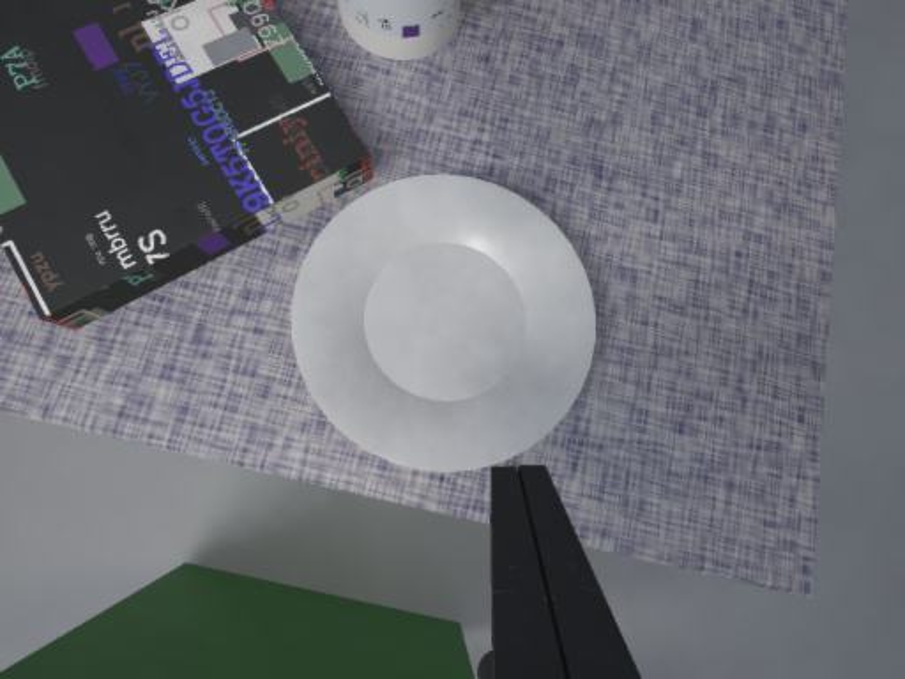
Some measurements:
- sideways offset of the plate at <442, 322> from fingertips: 1.8 centimetres left
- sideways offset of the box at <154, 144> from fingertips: 14.7 centimetres left
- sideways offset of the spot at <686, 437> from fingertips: 10.2 centimetres right
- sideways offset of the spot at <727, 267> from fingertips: 13.4 centimetres right
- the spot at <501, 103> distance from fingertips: 21.8 centimetres
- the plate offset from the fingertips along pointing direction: 11.8 centimetres
